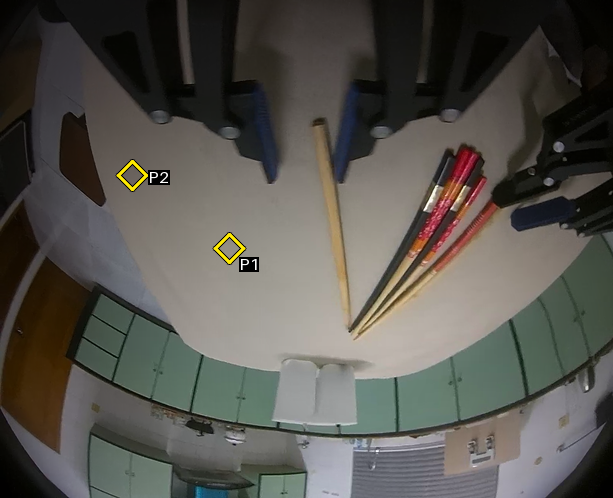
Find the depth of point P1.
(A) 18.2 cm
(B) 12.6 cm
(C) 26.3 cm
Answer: A
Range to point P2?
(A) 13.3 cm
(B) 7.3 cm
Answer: A
